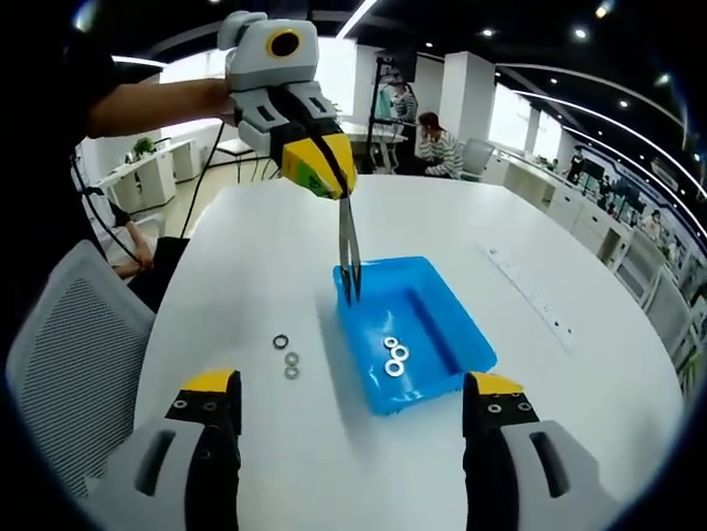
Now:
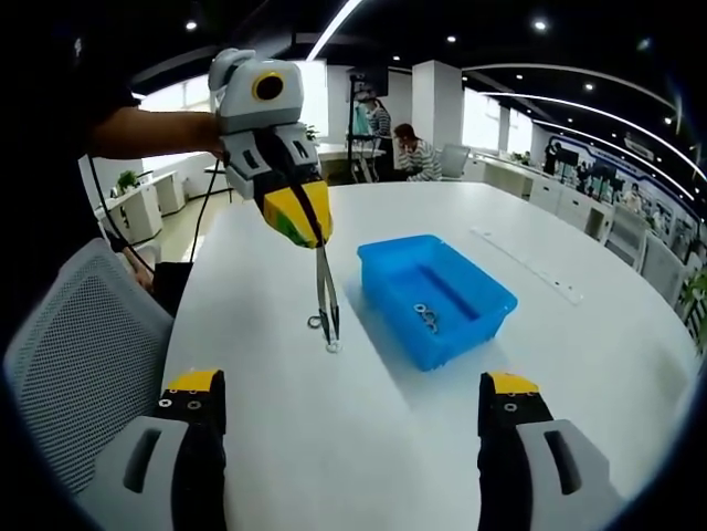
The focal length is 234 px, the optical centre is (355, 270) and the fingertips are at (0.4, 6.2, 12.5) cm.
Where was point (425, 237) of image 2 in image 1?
[416, 259]
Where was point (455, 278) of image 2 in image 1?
[439, 311]
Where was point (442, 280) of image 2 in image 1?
[426, 310]
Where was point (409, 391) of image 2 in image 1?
[362, 435]
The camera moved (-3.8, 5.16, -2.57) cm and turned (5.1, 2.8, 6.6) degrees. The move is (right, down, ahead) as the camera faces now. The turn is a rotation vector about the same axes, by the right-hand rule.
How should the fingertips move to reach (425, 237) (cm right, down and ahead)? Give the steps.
Match in image 1: (416, 259)
Lens distortion: small
Corrected for the turn = (416, 259) rotated by (-5.1, -2.8, -6.6) degrees = (403, 274)
Parallax in y = 274 - 237 = 37 px
Pixels from centre = 274 - 270 = 4 px
Depth = (focal length * move down - pixels from centre * move ahead) / parallax = (234 * 5.16 - 4 * (-2.57)) / 37 = (1207.44 - (-10.28)) / 37 = 1217.72 / 37 = 32.9 cm
Right of the camera: about 10.4 cm
Down from the camera: about -4.9 cm
Offset = (right, down, depth) - fingertips = (10.4, -4.9, 32.9) - (0.4, 6.2, 12.5) = (10.0, -11.1, 20.4) cm
If I closed now, would that point be between the fingertips? no
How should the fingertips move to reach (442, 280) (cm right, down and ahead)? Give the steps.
Match in image 1: (426, 310)
Lens distortion: small
Corrected for the turn = (426, 310) rotated by (-5.1, -2.8, -6.6) degrees = (420, 323)
Parallax in y = 323 - 280 = 43 px
Pixels from centre = 323 - 270 = 53 px
Depth = (focal length * move down - pixels from centre * move ahead) / parallax = (234 * 5.16 - 53 * (-2.57)) / 43 = (1207.44 - (-136.21)) / 43 = 1343.65 / 43 = 31.2 cm
Right of the camera: about 12.2 cm
Down from the camera: about 1.4 cm
Offset = (right, down, depth) - fingertips = (12.2, 1.4, 31.2) - (0.4, 6.2, 12.5) = (11.8, -4.8, 18.7) cm
If I closed now, would that point be between the fingertips? no
